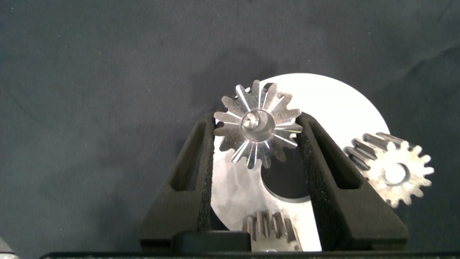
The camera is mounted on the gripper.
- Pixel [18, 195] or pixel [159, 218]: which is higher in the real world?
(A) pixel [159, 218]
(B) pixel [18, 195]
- A
